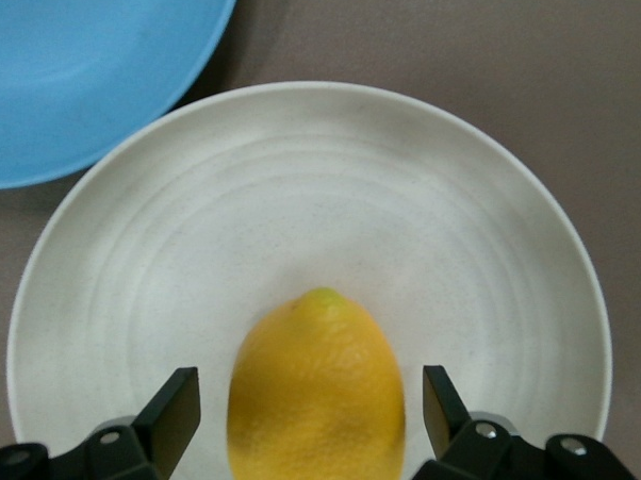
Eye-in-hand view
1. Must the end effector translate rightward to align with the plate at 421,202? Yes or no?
Yes.
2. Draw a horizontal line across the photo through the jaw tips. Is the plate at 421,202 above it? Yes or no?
Yes.
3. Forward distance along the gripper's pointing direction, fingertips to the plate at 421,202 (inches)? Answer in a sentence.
The plate at 421,202 lies ahead of the gripper tips, along the gripper axis, by 0.2 in.
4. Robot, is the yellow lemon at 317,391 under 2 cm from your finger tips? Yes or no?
No.
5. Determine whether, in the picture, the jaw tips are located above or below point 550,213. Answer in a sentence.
The jaw tips appear below point 550,213 in the picture.
